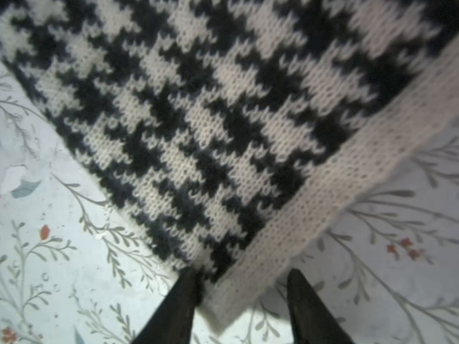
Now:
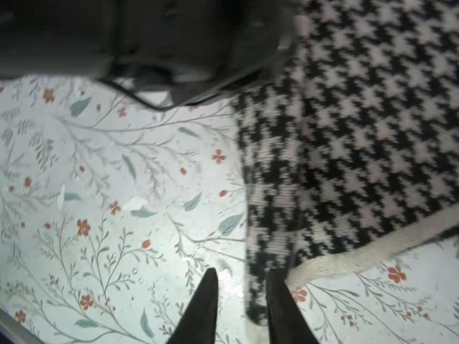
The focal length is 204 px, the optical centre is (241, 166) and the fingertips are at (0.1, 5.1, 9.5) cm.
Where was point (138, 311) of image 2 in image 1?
[69, 331]
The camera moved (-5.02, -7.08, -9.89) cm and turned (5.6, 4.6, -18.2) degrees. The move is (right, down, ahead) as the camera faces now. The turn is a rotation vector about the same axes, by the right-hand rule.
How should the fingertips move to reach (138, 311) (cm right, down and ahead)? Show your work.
Match in image 1: (69, 331)
Lens distortion: small
With the camera's turn undone = (69, 331) rotated by (-5.6, -4.6, 18.2) degrees = (-33, 306)
Disparity in x = -33 - 138 = -171 px
Pixels from centre = -33 - 241 = -274 px
Depth = (focal length × move right - pixels from centre × move ahead) / disparity = (204 × (-5.02) - (-274) × (-9.89)) / (-171) = (-1024.08 - 2709.86) / (-171) = -3733.94 / (-171) = 21.8 cm
Right of the camera ≈ -11.0 cm
Down from the camera ≈ 14.5 cm
Offset = (right, down, depth) - fingertips = (-11.0, 14.5, 21.8) - (0.1, 5.1, 9.5) = (-11.1, 9.4, 12.3) cm
Would closing now pinch that exact spot? no
